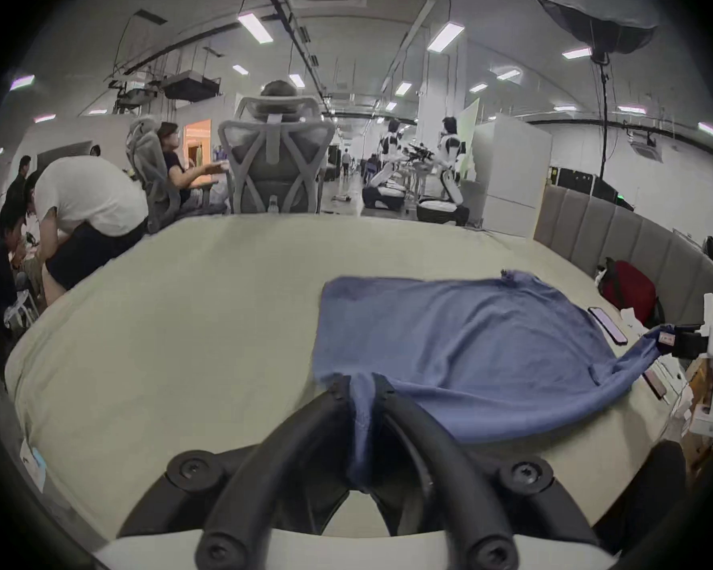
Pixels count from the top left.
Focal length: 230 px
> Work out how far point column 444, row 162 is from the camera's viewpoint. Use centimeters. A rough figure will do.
240 cm
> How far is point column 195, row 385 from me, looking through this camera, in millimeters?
225 mm
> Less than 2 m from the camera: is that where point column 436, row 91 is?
No
